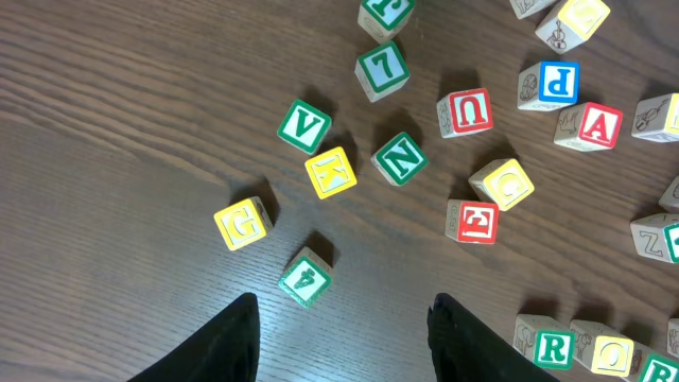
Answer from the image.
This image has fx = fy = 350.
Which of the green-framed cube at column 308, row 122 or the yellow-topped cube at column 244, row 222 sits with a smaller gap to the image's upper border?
the green-framed cube

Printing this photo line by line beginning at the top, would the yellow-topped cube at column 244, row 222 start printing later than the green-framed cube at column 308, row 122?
yes

